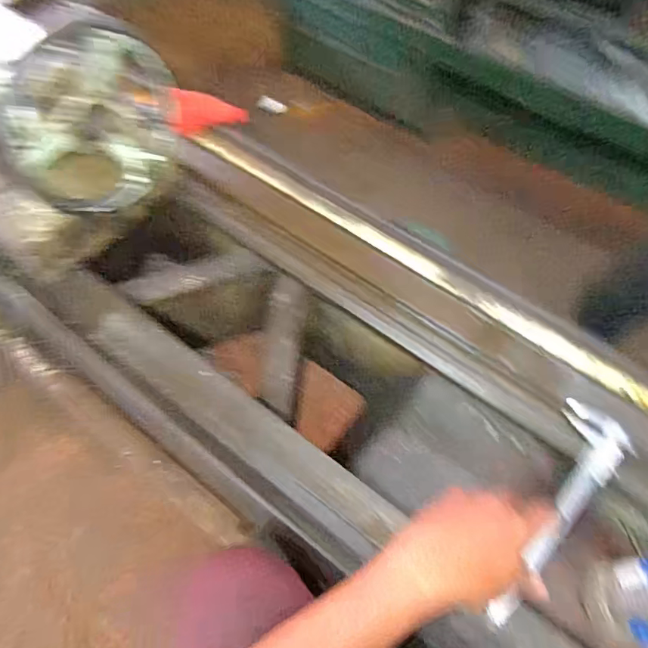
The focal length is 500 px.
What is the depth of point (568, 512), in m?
0.584
